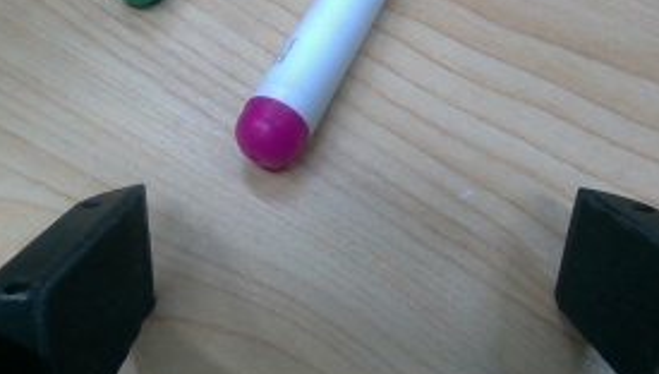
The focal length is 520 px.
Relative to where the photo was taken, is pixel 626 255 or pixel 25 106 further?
pixel 25 106

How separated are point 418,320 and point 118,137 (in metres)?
0.078

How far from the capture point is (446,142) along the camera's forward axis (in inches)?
4.75

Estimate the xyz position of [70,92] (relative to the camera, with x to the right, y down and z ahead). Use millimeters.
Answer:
(-63, -23, 124)

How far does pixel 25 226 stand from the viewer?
10.7 centimetres

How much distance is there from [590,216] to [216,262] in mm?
68

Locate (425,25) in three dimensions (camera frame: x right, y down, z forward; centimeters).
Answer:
(2.5, -4.2, 13.8)

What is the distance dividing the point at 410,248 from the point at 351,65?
0.049m

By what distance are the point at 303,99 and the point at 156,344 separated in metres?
0.057

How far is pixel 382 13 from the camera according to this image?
0.458ft

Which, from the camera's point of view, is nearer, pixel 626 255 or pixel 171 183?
pixel 626 255

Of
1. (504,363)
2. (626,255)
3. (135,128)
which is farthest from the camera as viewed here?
(135,128)

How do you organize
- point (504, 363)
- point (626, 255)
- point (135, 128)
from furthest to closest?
point (135, 128) > point (504, 363) > point (626, 255)

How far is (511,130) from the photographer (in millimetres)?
123

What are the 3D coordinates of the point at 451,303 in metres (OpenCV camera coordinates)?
(0.024, 0.023, 0.103)

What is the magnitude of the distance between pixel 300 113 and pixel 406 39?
4.3cm

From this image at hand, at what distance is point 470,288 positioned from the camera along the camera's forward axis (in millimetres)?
105

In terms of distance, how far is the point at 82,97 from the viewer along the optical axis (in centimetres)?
12.4

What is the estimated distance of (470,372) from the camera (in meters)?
0.097

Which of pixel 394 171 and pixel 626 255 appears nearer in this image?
pixel 626 255

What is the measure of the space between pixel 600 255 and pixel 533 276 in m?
0.026

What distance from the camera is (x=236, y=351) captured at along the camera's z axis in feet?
0.318

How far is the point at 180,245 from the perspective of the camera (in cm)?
10.7
